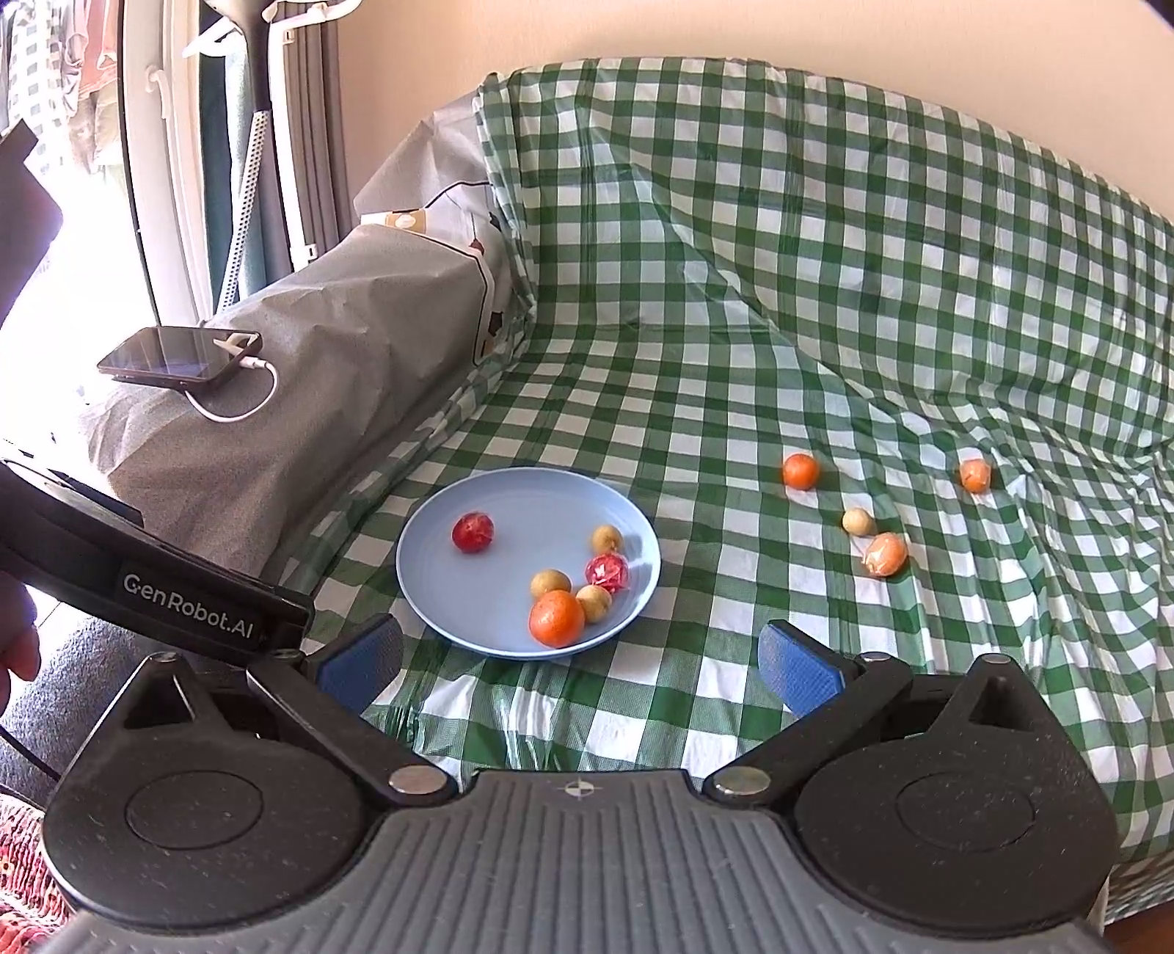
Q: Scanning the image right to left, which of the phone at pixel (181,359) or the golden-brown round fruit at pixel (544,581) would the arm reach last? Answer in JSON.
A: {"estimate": "the phone"}
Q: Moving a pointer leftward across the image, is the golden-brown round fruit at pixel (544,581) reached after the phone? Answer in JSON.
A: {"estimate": "no"}
